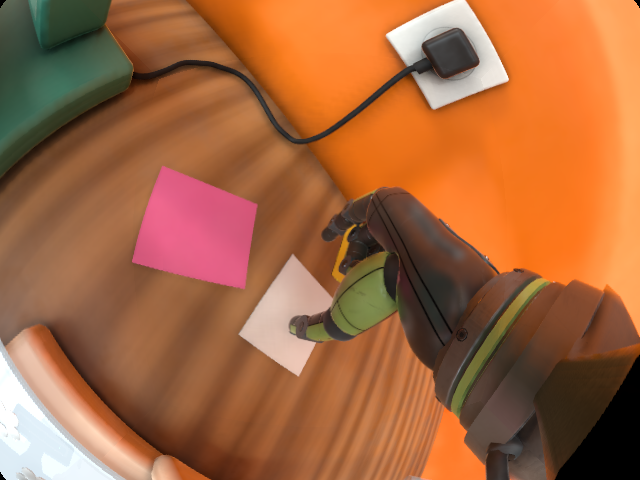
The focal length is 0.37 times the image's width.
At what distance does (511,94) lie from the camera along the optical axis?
0.450 feet

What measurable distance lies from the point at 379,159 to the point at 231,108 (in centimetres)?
16.9

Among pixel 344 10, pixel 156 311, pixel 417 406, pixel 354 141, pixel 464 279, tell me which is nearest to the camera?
pixel 464 279

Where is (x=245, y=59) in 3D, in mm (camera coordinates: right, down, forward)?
(-90, -218, 220)

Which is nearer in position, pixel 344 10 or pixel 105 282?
pixel 105 282

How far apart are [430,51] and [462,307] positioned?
18.3cm

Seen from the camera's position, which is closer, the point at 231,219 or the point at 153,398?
the point at 153,398

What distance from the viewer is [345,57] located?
0.609 feet

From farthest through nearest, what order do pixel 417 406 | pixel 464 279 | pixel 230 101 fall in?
pixel 417 406 > pixel 230 101 > pixel 464 279

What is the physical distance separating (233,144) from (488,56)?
24.4cm

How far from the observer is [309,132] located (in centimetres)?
26.5

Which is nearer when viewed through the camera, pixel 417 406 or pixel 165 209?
pixel 165 209

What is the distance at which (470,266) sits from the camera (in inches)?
2.75

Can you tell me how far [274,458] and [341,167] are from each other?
32.7cm

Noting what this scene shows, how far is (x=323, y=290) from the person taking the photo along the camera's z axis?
0.798 ft

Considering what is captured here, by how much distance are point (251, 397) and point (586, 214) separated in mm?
404

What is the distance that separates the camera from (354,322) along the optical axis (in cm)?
10.8

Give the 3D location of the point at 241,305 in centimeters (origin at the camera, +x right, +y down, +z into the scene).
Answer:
(-6.2, 5.2, 17.7)

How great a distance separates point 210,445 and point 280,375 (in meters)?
0.090

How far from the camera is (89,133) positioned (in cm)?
10.3

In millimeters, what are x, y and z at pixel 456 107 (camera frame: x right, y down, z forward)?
(129, -125, 175)

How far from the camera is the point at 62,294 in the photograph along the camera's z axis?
0.082 meters

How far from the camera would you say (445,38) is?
0.116m
